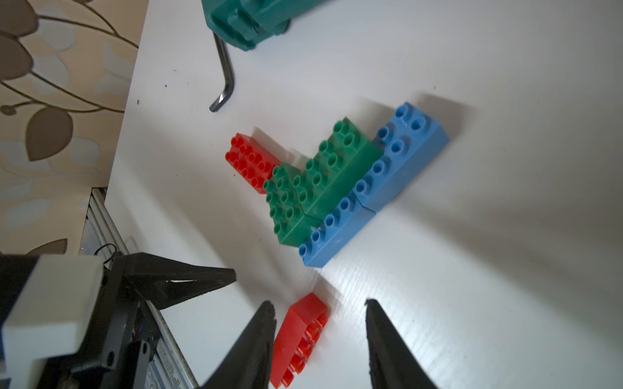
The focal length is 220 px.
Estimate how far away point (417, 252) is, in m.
0.147
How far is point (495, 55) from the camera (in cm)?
12.8
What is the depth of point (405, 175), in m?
0.138
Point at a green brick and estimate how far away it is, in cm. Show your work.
Location: (347, 156)
Opposite edges: (301, 204), (363, 134)
Apparent size = sqrt((363 - 301)**2 + (204 - 134)**2) = 94 px
Real size ~ 5.9 cm
Distance from the camera = focal length * real size / apparent size = 220 * 5.9 / 94 = 13.8 cm
